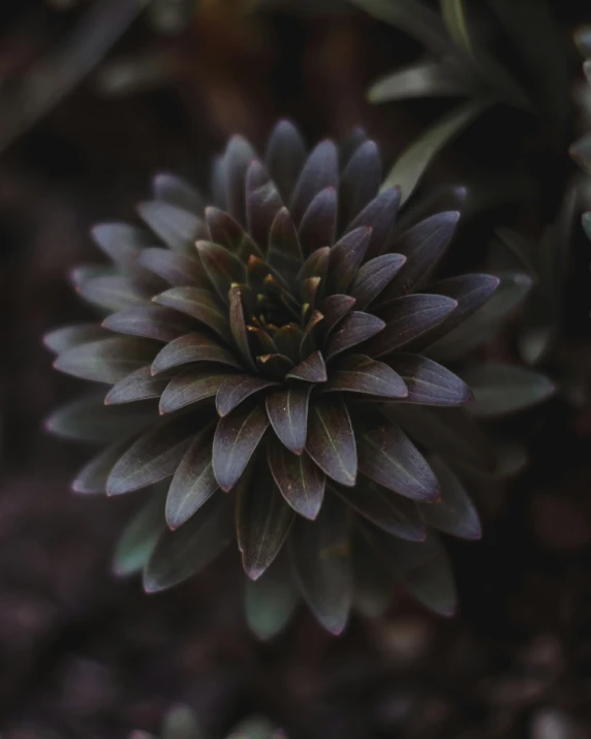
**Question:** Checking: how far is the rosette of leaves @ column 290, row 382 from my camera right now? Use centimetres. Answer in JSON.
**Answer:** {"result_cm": 25.6}

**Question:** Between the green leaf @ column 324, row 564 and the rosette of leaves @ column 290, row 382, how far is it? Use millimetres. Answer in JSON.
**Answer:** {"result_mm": 44}

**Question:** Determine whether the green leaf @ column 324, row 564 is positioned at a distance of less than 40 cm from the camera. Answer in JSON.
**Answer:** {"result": true}

